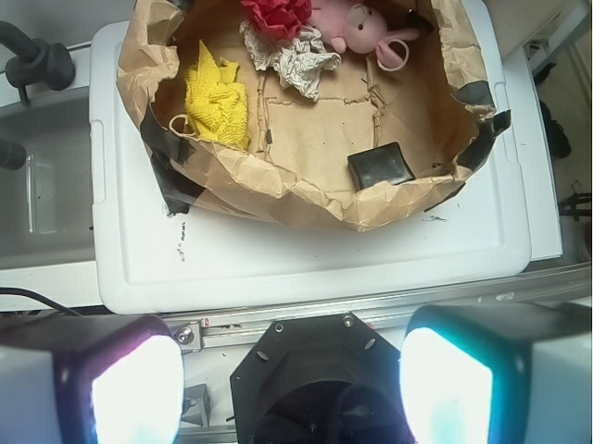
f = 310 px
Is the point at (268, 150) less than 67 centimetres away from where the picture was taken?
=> Yes
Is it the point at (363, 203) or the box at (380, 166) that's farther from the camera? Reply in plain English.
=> The box at (380, 166), I'd say.
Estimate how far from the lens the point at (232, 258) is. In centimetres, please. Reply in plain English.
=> That's 28.8 centimetres.
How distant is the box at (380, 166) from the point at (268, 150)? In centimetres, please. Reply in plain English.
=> About 10.4 centimetres, straight-line.
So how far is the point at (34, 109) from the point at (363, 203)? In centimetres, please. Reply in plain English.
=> It's about 35.5 centimetres.
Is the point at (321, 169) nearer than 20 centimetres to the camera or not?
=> No
